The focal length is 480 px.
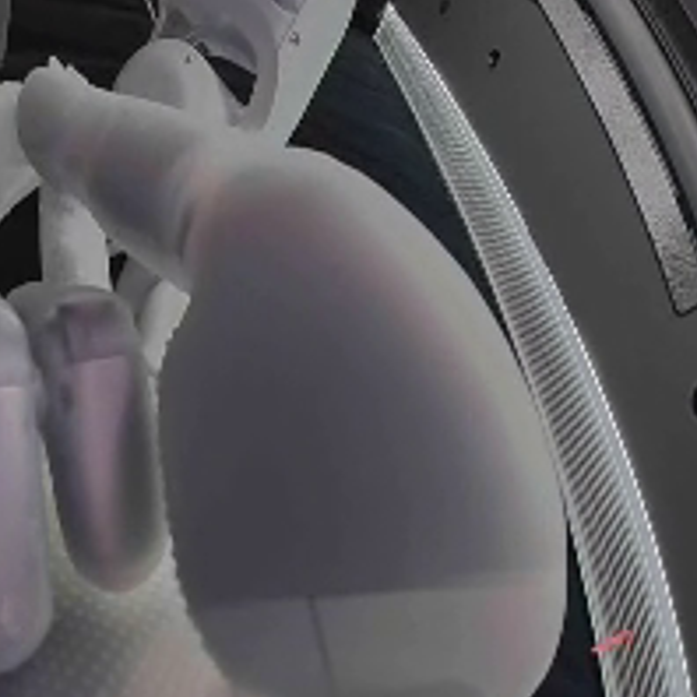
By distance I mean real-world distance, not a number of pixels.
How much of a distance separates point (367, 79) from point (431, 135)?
420mm

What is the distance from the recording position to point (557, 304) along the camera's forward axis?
1.67 m

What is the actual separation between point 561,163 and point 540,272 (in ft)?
1.07

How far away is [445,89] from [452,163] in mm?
355

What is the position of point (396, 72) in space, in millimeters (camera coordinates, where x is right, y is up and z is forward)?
(346, 1272, 2682)

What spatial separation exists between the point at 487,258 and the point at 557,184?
14.76 inches

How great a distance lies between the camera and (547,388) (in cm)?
163.8

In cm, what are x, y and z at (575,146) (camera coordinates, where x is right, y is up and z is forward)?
(86.4, 53.3, 165.6)

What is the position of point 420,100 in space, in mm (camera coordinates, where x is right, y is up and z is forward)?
(435, 1025, 2458)

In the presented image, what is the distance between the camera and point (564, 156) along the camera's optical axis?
169.6 cm

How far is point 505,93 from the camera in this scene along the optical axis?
6.441 ft

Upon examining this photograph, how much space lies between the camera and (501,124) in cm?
198.1

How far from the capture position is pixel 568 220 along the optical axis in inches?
66.08

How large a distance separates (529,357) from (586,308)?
0.24 metres

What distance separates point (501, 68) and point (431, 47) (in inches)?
23.01

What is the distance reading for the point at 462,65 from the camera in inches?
86.98

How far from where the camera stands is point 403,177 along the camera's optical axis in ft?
6.49

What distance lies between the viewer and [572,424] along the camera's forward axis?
154.0cm
